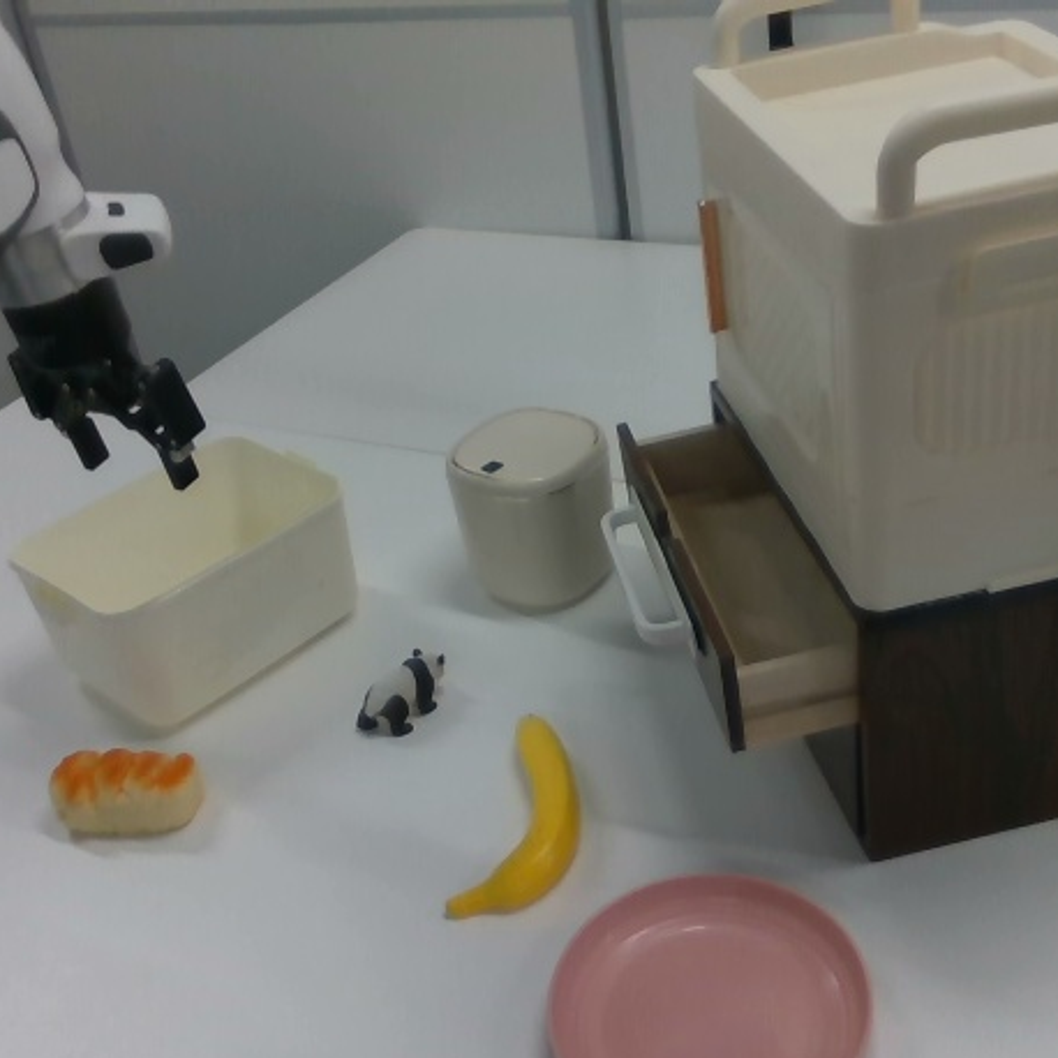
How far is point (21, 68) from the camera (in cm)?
86.2
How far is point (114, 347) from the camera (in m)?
0.966
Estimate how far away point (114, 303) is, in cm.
96.3
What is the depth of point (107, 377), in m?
0.979
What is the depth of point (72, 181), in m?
0.913
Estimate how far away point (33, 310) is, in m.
0.941
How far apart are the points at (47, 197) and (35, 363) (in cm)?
12.5
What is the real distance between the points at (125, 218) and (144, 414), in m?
0.142
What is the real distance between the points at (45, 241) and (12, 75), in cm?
10.2
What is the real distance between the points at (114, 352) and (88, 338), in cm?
2.2
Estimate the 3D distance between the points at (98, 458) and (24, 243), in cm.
22.4
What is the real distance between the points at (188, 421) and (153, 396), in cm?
3.9
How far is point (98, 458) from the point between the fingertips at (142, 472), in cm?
4.4
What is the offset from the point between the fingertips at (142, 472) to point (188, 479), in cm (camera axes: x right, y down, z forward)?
4.4, 0.7, -3.4
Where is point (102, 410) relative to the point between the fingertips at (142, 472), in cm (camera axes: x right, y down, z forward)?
-1.2, -4.2, -5.2
